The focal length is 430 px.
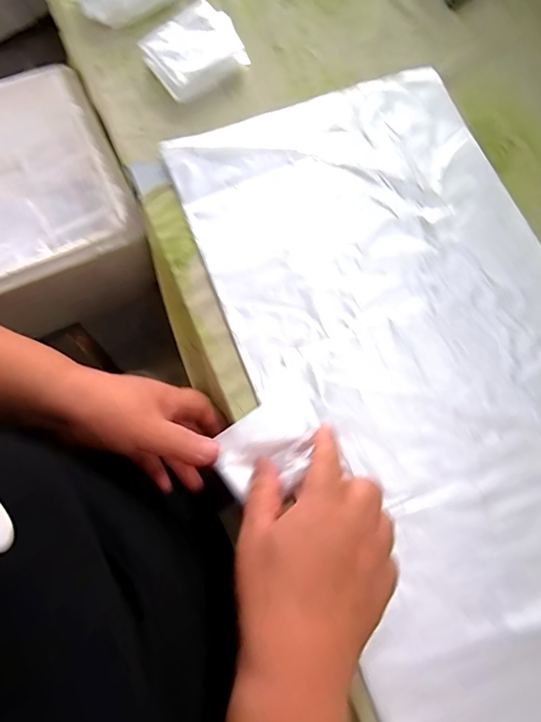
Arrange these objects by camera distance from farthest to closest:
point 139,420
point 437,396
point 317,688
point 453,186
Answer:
point 453,186, point 437,396, point 139,420, point 317,688

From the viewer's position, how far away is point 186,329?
0.42m

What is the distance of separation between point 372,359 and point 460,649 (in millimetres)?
214

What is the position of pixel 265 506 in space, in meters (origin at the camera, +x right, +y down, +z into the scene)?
(-0.005, 0.099, 0.320)

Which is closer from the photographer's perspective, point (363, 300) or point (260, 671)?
point (260, 671)

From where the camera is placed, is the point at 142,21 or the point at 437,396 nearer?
the point at 437,396

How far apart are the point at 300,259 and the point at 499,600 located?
0.30 m

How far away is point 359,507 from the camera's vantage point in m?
0.31

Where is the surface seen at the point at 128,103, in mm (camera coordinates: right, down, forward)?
(-152, -275, 421)

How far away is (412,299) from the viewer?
399 mm

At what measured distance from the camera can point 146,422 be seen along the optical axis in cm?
31.6

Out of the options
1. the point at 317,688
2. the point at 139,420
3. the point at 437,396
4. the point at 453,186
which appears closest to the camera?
the point at 317,688

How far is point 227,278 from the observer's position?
38.6 cm

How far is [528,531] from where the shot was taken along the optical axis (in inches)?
14.67

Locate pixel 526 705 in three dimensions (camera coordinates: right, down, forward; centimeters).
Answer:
(17.8, 23.7, 35.1)

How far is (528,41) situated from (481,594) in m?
0.55

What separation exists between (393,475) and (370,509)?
6.4 centimetres

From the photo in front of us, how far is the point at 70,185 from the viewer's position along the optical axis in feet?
1.74

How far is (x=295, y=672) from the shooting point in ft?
0.84

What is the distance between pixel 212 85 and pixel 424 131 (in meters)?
0.23

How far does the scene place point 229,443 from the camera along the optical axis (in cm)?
35.6

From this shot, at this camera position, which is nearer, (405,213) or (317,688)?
(317,688)

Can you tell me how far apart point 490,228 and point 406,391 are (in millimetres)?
186
